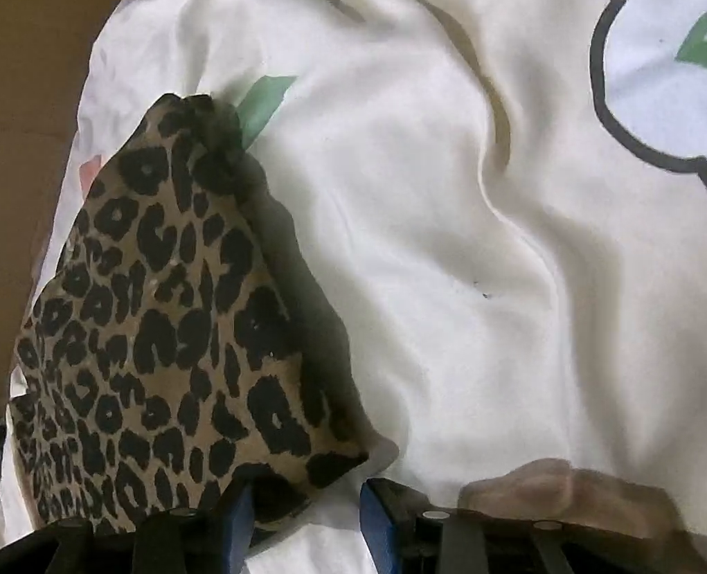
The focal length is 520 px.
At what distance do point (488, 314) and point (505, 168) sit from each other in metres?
0.04

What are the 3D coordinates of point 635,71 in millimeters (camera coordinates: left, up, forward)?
(-68, 55, 105)

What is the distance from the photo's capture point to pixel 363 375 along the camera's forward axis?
0.15m

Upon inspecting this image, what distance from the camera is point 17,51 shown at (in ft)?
1.13

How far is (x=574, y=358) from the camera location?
11.1 cm

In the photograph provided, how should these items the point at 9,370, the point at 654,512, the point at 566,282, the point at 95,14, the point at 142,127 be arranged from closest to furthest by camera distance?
1. the point at 654,512
2. the point at 566,282
3. the point at 142,127
4. the point at 95,14
5. the point at 9,370

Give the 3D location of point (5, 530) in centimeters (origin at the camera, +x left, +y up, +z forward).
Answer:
(46.3, -30.1, 51.2)

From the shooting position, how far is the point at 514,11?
131mm

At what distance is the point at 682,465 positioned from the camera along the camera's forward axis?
87 mm

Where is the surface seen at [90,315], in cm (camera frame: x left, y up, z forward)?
(13.4, -1.0, 23.9)

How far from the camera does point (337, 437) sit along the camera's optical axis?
5.70 inches

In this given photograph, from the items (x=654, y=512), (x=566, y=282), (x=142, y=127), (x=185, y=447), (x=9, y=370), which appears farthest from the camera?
(x=9, y=370)

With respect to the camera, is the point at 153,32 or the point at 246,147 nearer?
the point at 246,147

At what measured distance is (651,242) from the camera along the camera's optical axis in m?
0.10

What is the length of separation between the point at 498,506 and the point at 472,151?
93 mm

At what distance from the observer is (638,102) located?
0.342ft

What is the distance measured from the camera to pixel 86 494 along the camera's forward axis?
0.775 feet

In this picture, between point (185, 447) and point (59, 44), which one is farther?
point (59, 44)

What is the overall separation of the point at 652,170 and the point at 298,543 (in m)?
0.16

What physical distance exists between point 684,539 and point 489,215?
0.09 meters

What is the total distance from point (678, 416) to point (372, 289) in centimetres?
9.2

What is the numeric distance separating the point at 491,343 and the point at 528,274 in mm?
20

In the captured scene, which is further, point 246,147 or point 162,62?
point 162,62
